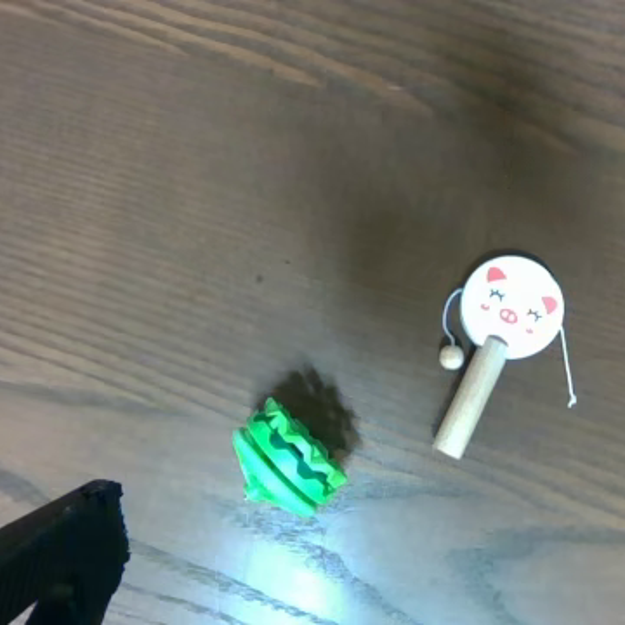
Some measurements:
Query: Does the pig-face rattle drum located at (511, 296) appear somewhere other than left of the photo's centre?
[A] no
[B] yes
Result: [B] yes
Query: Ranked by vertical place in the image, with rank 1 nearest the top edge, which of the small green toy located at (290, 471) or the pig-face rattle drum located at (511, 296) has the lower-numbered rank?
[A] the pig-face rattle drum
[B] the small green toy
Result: [A] the pig-face rattle drum
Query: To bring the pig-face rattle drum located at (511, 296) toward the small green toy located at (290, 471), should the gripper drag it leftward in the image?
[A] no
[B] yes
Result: [B] yes
